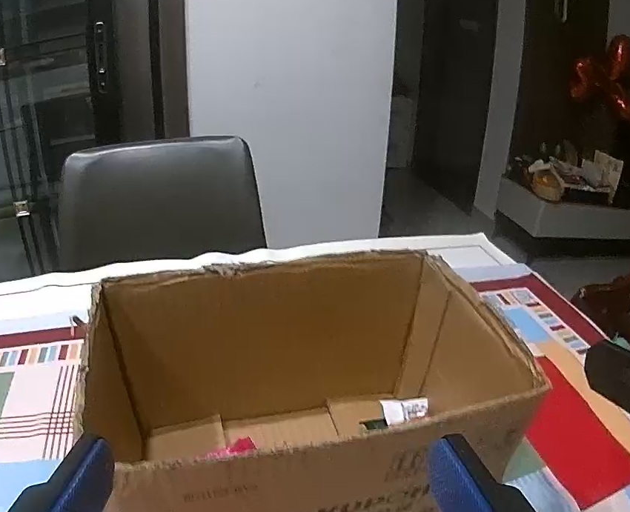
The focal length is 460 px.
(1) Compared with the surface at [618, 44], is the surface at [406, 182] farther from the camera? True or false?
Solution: True.
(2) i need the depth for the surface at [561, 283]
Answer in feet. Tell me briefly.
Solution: Looks like 6.9 feet.
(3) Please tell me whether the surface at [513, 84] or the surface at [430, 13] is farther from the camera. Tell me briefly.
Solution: It's the surface at [430, 13].
